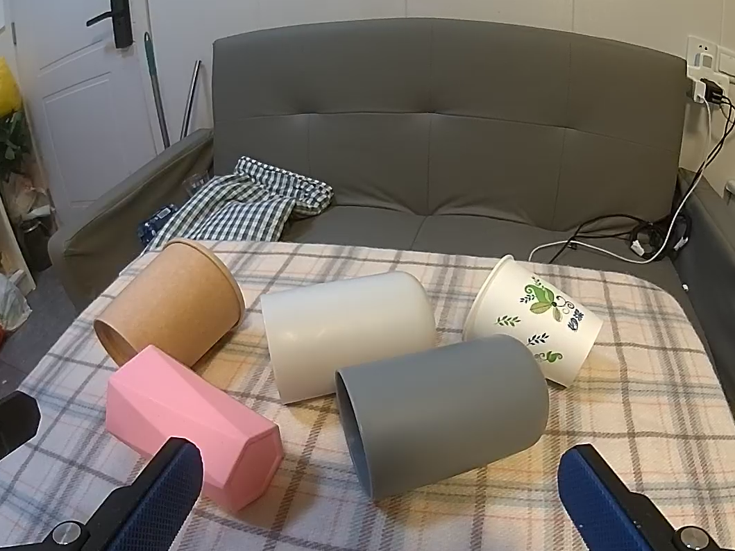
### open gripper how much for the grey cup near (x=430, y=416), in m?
0.064

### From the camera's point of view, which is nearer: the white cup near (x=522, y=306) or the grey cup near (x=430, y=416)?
grey cup

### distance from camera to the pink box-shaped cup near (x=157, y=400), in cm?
20.3

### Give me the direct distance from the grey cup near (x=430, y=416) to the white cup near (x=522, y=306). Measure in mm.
111

